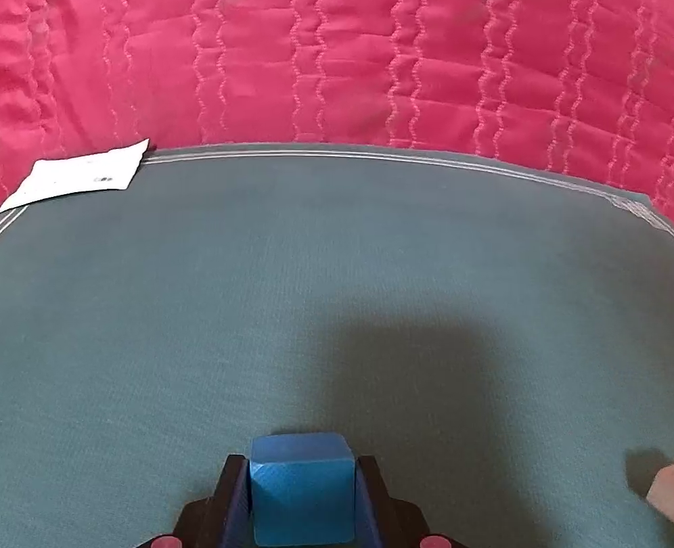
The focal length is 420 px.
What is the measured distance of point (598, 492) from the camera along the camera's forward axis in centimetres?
12.9

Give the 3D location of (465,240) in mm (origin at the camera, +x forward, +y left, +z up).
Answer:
(283, -90, 26)

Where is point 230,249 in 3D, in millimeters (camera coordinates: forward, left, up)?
(251, 65, 16)

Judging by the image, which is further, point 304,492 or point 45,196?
point 45,196

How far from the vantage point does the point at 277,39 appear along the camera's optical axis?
14.87 inches

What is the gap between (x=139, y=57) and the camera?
0.367 metres

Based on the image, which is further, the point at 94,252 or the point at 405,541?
the point at 94,252

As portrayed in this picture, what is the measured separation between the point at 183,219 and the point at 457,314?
0.640ft

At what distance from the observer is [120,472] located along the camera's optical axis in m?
0.125

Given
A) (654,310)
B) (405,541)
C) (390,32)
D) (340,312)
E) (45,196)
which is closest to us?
(405,541)

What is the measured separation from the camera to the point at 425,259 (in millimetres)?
257

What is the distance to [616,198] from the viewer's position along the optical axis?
1.422 ft

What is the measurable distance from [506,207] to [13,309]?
0.379m

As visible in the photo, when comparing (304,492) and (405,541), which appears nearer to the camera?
(405,541)

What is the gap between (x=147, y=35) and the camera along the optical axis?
1.169 ft

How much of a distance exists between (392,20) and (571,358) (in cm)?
36.1

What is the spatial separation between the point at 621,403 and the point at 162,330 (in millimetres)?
235

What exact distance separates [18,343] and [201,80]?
32.3cm

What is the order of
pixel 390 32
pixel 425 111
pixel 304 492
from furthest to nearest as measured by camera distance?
pixel 425 111
pixel 390 32
pixel 304 492

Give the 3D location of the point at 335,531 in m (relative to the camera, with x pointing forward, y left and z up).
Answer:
(0.105, -0.001, -0.074)

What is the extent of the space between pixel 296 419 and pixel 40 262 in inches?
8.62

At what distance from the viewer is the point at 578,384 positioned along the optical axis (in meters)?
0.179

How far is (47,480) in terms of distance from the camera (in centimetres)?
11.6
